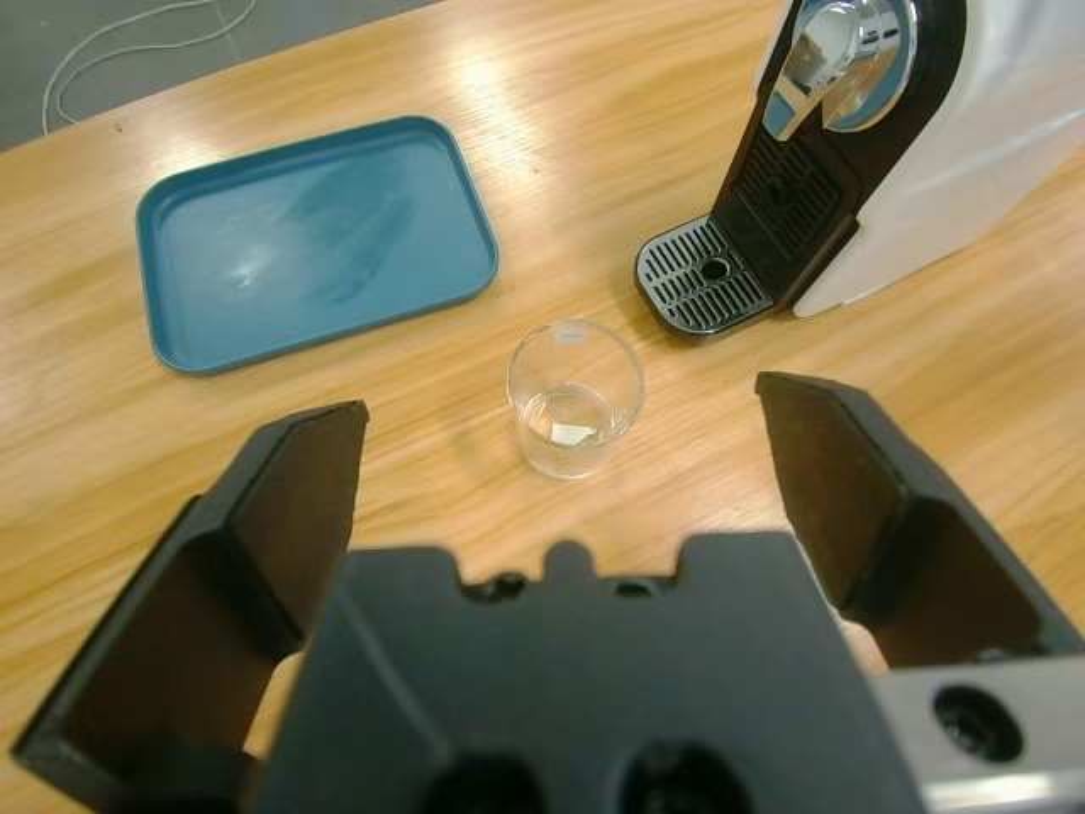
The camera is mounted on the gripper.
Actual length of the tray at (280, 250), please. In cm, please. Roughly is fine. I'd guess 24 centimetres.
